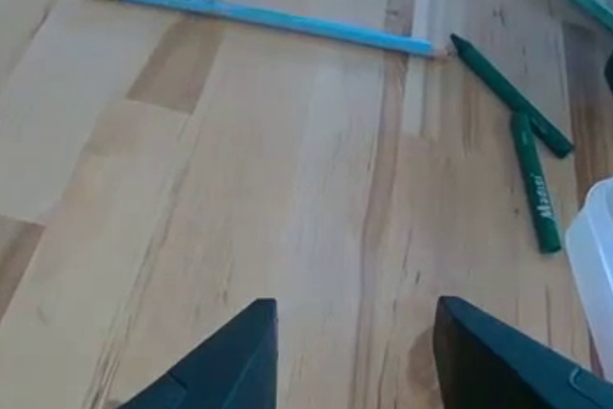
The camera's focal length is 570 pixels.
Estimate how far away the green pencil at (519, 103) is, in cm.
30.1
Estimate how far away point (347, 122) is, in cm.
26.7
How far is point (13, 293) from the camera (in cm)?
20.4
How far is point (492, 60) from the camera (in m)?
0.303
